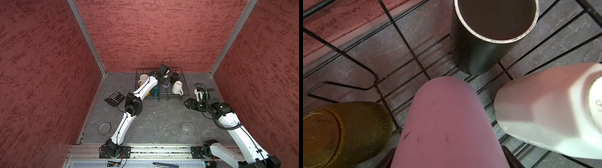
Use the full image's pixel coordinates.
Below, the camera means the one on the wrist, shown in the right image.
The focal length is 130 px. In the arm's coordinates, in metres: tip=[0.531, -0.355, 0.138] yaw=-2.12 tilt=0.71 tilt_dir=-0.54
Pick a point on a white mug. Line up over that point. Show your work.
White mug: pixel (553, 110)
Going straight down, the gripper lands at: (448, 133)
Offset right in the image ≈ 0.082 m
Offset up in the image ≈ 0.029 m
Image right, in the arm's axes = (cos(yaw), sin(yaw)) = (cos(-2.12), sin(-2.12)) = (-0.522, -0.853)
Image up, in the arm's axes = (-sin(yaw), cos(yaw)) = (0.853, -0.522)
Move = offset right * image right + offset up * image up = 0.082 * (-0.522, -0.853) + 0.029 * (0.853, -0.522) = (-0.018, -0.085) m
Goal = tip + move = (0.531, -0.355) + (-0.018, -0.085) = (0.513, -0.440) m
Length of the move = sqrt((-0.018)^2 + (-0.085)^2) = 0.087 m
Already lined up (within 0.02 m)? 0.087 >= 0.02, so no
